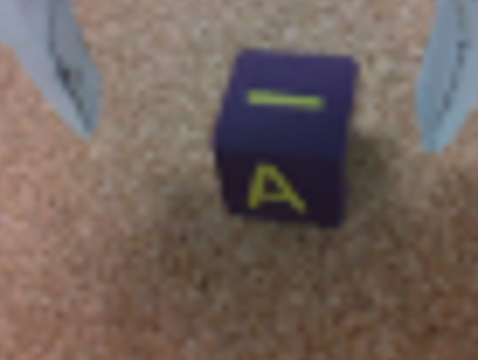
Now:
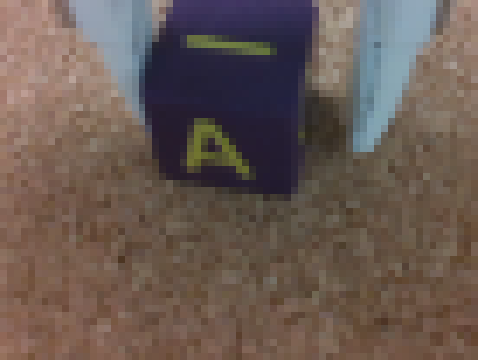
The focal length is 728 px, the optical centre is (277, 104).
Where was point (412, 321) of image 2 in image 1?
[459, 329]
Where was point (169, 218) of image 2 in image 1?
[240, 249]
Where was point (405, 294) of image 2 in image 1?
[451, 305]
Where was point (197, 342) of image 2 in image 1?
[273, 355]
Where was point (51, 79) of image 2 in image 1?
[127, 134]
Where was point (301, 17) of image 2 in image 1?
[343, 70]
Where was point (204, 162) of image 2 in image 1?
[264, 199]
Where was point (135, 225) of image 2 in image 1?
[211, 257]
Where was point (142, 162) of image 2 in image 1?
[211, 203]
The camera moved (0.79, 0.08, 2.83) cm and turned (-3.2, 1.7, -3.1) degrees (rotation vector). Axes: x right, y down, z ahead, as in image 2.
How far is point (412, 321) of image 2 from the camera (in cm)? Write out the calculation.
In image 1: (459, 329)
Lens distortion: small
With the camera's turn undone = (459, 329) rotated by (3.2, -1.7, 3.1) degrees = (423, 293)
Parallax in y = 293 - 321 = -28 px
Pixels from centre = 293 - 104 = 189 px
Depth = (focal length * move down - pixels from centre * move ahead) / parallax = (728 * 0.08 - 189 * 2.83) / (-28) = (58.24 - 534.87) / (-28) = -476.63 / (-28) = 17.0 cm
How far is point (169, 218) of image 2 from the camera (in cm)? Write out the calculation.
In image 1: (240, 249)
Lens distortion: small
With the camera's turn undone = (240, 249) rotated by (3.2, -1.7, 3.1) degrees = (212, 205)
Parallax in x = 212 - 169 = 43 px
Pixels from centre = 212 - 277 = -65 px
Depth = (focal length * move right - pixels from centre * move ahead) / parallax = (728 * 0.79 - (-65) * 2.83) / 43 = (575.12 - (-183.95)) / 43 = 759.07 / 43 = 17.7 cm
